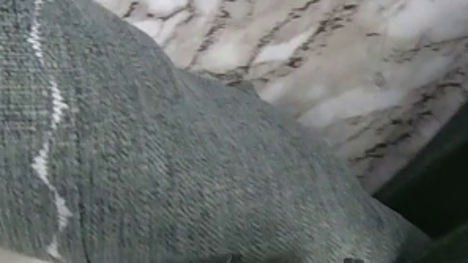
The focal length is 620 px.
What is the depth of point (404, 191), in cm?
20.1
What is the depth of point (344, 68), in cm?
20.7
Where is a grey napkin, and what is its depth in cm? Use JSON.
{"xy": [41, 128], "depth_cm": 12.2}
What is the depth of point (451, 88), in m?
0.230
